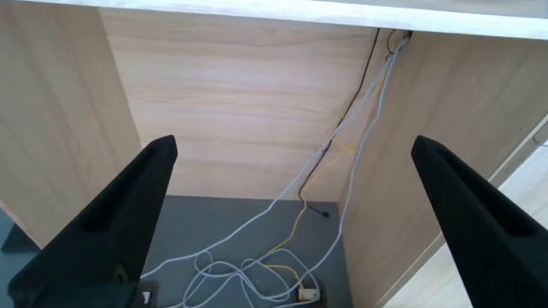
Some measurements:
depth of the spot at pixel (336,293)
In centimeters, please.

103.5 centimeters.

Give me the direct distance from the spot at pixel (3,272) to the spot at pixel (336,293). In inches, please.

41.6 inches.

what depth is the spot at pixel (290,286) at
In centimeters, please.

103.7 centimeters.

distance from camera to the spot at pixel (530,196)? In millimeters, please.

448 millimeters.

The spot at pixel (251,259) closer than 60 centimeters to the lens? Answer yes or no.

No.

